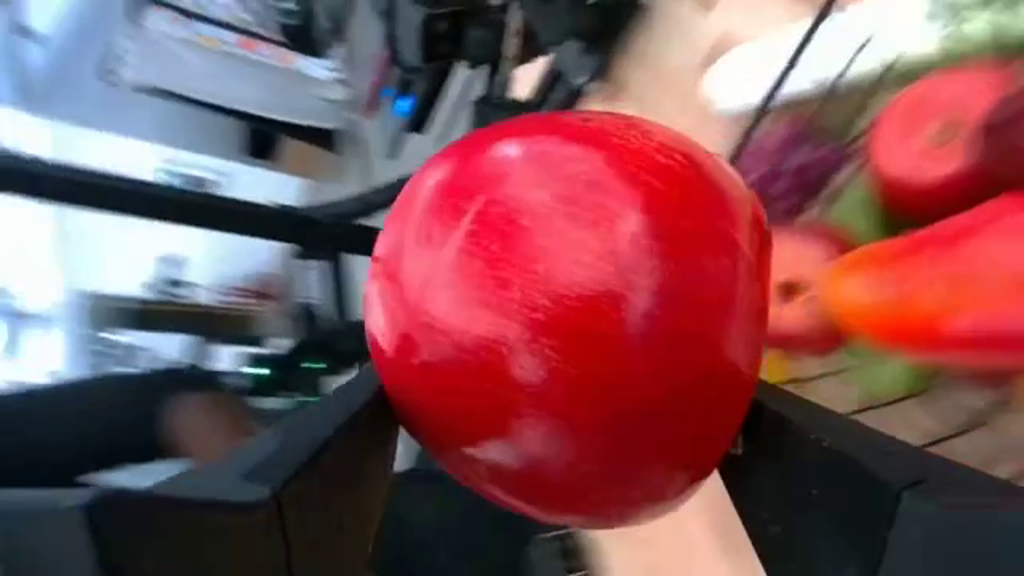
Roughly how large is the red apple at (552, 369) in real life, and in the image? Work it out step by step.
Real size: about 6.9 cm
Opposite edges: (521, 513), (608, 113)
Apparent size = sqrt((608 - 521)^2 + (513 - 113)^2) = 409 px
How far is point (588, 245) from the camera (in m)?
0.075
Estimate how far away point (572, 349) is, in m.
0.076
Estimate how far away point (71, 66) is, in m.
4.476
